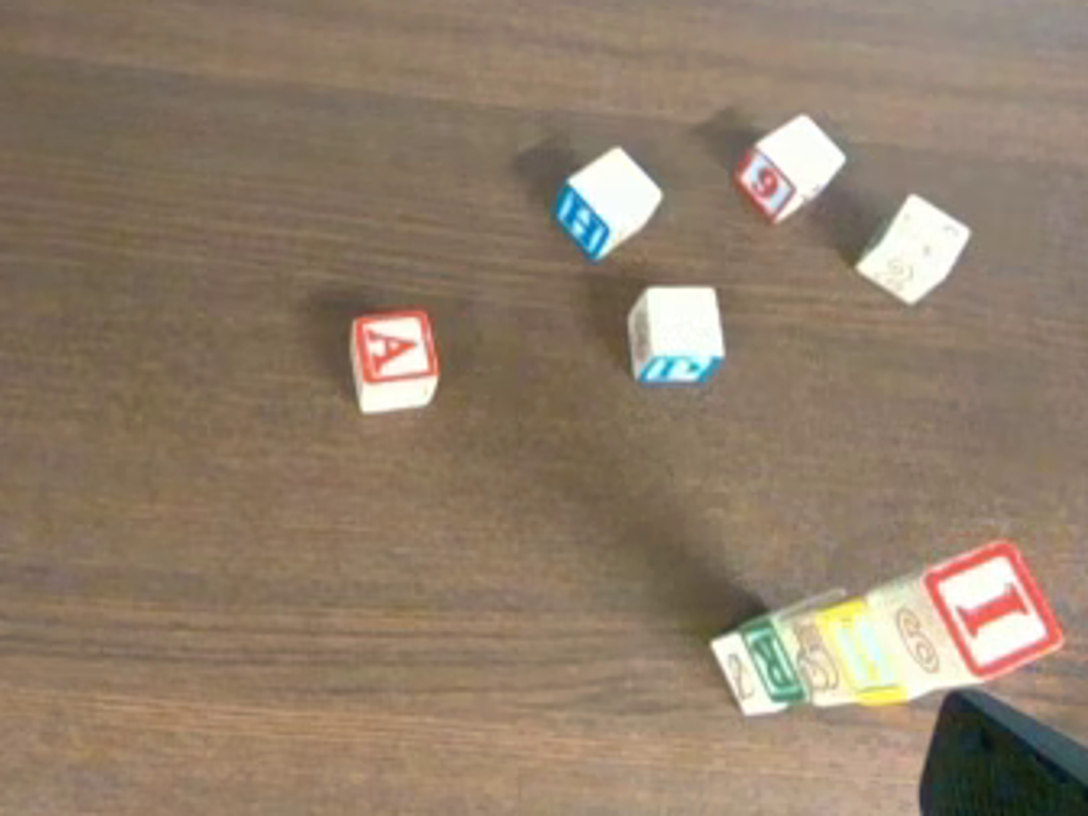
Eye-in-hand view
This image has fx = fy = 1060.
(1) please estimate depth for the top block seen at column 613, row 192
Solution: 0.454 m
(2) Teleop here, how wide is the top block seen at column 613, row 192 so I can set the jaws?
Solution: 0.042 m
